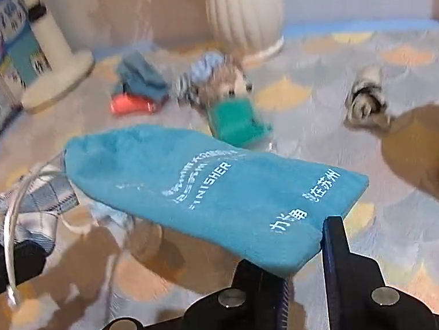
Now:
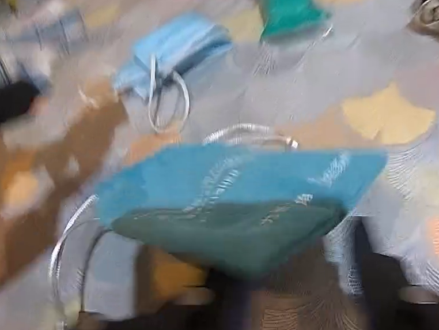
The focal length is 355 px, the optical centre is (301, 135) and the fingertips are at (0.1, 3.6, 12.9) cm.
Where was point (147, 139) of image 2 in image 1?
[132, 263]
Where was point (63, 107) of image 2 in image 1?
[53, 238]
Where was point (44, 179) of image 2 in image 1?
[49, 304]
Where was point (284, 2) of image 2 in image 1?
[230, 119]
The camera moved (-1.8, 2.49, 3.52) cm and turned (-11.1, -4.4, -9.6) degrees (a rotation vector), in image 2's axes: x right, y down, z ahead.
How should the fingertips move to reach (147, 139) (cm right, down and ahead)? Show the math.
Same point in image 1: (132, 263)
Lens distortion: too large to triangulate
Depth by eye: about 22.4 cm
Right of the camera: about -10.4 cm
Down from the camera: about 0.3 cm
From the fingertips = (right, down, depth) - fingertips = (-10.4, 0.3, 22.4) - (0.1, 3.6, 12.9) = (-10.5, -3.3, 9.5) cm
Is that point where the fingertips would close? no
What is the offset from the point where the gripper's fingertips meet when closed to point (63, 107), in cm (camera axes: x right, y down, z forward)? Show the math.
Same point in image 1: (53, 238)
Lens distortion: too large to triangulate
Depth by eye: about 25.9 cm
Right of the camera: about -20.8 cm
Down from the camera: about -2.5 cm
From the fingertips = (right, down, depth) - fingertips = (-20.8, -2.5, 25.9) - (0.1, 3.6, 12.9) = (-20.9, -6.1, 13.0) cm
Is that point where the fingertips would close? no
